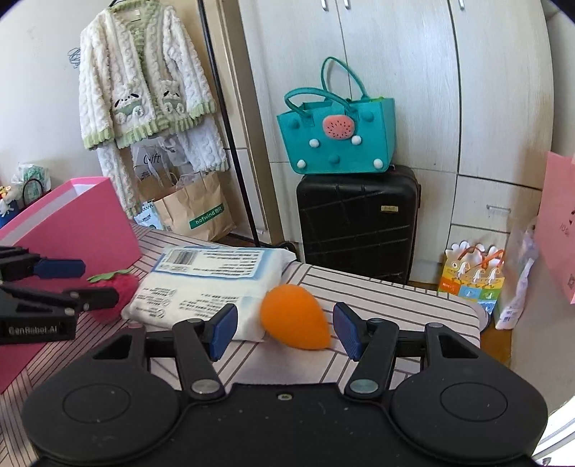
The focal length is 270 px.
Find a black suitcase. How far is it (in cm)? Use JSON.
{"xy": [358, 223], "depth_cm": 71.0}
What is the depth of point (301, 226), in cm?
80.0
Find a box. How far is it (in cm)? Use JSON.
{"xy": [72, 230], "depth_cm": 20.9}
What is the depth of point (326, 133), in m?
0.633
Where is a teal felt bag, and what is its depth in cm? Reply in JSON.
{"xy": [338, 140], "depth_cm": 64.6}
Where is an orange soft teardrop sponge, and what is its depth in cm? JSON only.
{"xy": [295, 322], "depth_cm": 16.0}
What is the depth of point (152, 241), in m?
0.323
